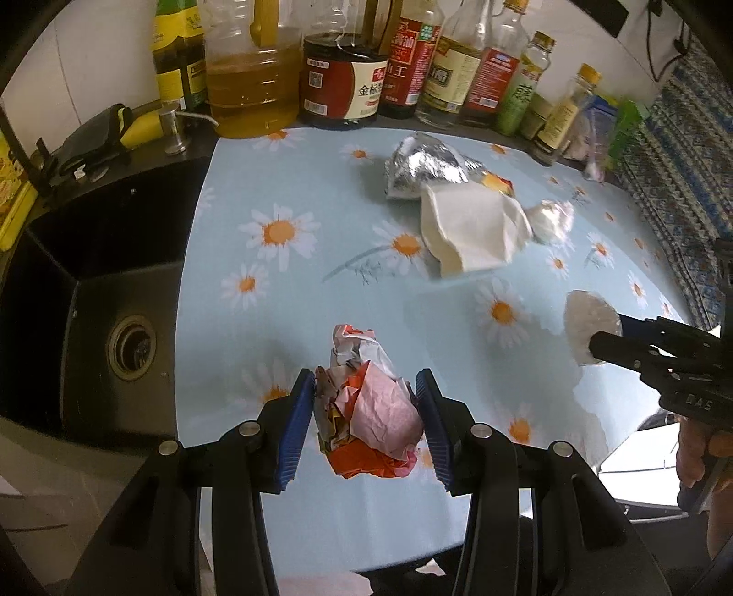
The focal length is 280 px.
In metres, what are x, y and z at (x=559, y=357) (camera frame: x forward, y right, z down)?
(0.211, 0.173, 0.046)

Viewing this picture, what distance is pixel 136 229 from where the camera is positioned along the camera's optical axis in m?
0.301

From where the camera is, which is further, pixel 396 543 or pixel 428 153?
pixel 428 153

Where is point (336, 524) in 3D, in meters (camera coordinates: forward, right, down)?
(0.138, -0.020, 0.136)

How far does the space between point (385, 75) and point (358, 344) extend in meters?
0.345

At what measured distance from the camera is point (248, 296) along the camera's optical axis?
0.627 ft

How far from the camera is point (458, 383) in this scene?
189 millimetres

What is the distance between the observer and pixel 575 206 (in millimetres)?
323

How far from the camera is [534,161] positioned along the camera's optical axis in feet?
1.157

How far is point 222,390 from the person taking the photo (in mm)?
161

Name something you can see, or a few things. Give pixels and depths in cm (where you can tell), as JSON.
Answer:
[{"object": "silver foil bag", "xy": [422, 165], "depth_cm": 21.3}, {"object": "black sink", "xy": [110, 330]}, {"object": "white paper napkin", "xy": [467, 234], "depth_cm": 21.4}, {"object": "daisy-print tablecloth", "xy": [293, 303], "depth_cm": 19.5}]

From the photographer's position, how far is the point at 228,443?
6.7 cm

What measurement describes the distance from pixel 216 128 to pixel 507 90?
1.361ft

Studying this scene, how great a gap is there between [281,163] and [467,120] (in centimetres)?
29.1

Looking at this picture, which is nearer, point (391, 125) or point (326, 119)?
point (326, 119)

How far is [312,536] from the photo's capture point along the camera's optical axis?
0.132 m

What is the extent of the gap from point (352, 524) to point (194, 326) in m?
0.171
